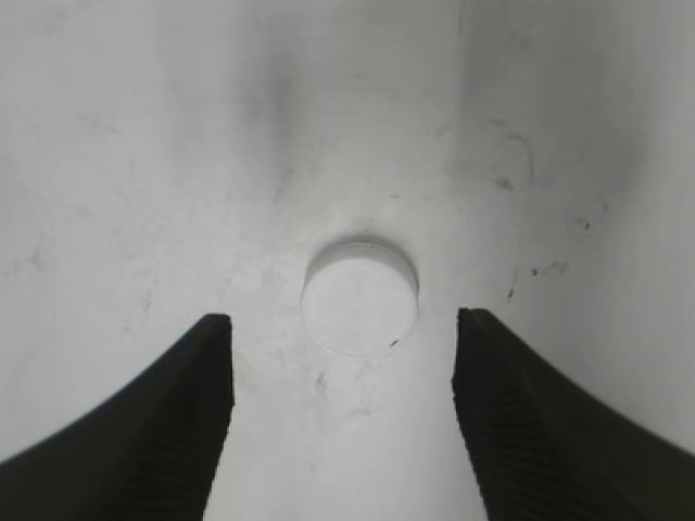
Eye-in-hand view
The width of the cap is 37 millimeters.
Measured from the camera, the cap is 172 millimeters away.
